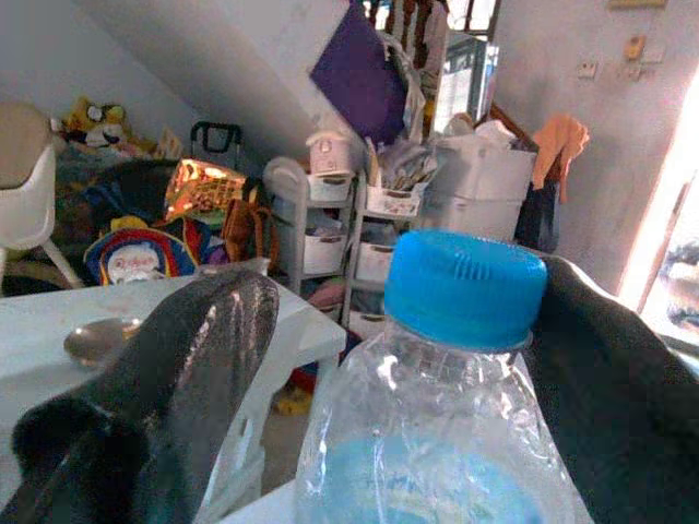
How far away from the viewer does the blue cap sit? 78 mm.
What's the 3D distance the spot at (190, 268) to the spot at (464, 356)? 1306 mm.
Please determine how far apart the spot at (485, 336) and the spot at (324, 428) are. 57 mm.
